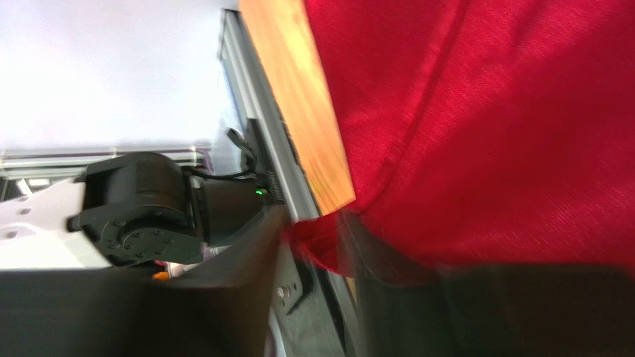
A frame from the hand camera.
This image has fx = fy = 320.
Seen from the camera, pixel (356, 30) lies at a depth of 0.15 m.
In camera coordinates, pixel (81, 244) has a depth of 0.22 m.
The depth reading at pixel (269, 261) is 0.09 m.
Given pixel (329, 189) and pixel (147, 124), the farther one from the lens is pixel (147, 124).
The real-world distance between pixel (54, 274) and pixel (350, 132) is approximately 0.14 m.
